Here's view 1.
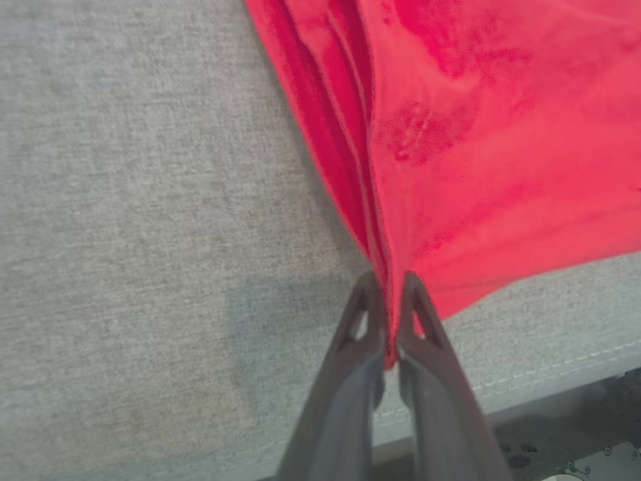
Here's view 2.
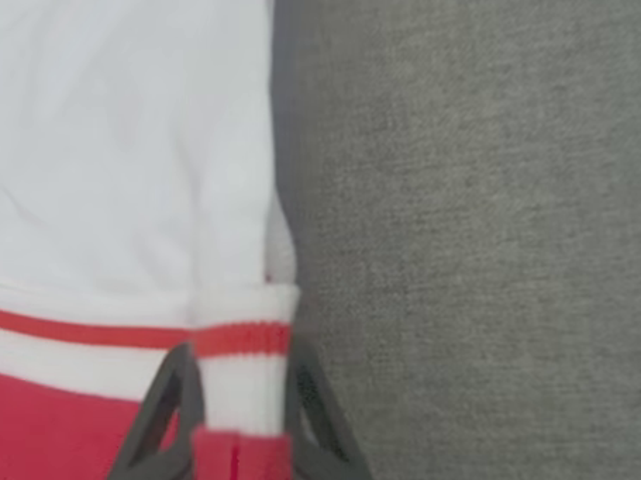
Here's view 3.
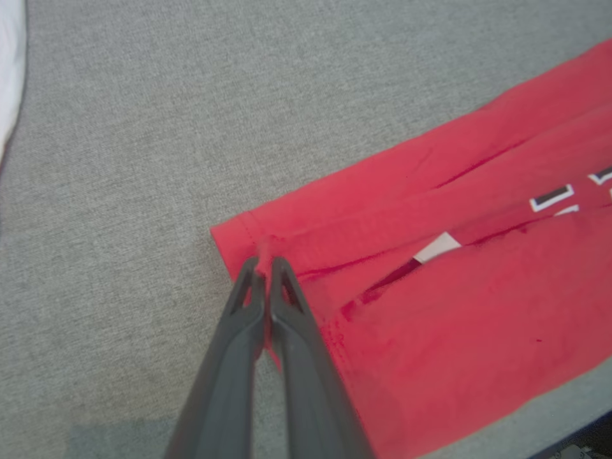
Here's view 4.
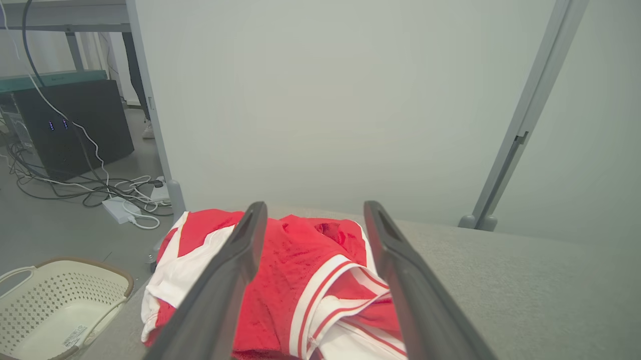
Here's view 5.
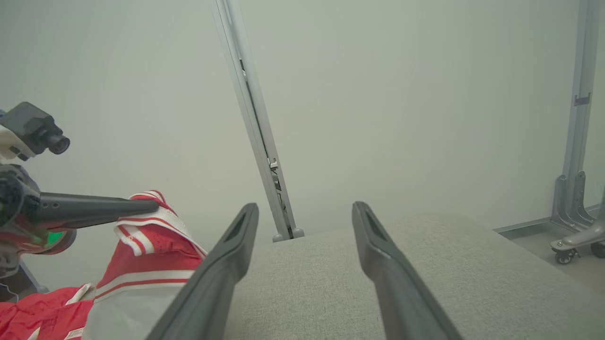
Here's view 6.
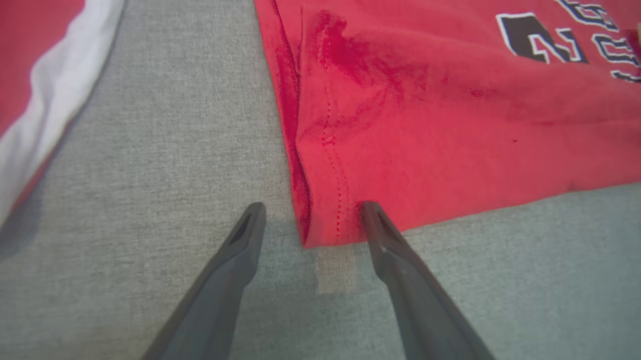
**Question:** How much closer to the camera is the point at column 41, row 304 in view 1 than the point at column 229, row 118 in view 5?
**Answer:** 57.3 centimetres

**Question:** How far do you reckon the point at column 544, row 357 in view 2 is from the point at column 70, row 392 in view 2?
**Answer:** 8.4 centimetres

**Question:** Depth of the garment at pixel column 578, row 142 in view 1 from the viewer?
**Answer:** 13.3 centimetres

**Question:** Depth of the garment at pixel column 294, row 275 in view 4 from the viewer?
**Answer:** 21.9 centimetres

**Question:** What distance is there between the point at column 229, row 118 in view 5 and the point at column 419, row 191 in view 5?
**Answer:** 64.6 centimetres

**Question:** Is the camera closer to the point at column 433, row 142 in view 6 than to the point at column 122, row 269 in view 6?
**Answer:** Nope

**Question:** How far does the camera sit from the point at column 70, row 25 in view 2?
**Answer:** 13.3 centimetres

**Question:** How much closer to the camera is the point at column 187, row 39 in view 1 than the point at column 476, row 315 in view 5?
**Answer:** 11.7 centimetres

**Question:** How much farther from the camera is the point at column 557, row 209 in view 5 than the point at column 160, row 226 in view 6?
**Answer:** 66.7 centimetres

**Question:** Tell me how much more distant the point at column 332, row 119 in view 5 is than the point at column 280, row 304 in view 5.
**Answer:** 38.9 centimetres

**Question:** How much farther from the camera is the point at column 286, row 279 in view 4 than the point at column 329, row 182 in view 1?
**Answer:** 9.6 centimetres

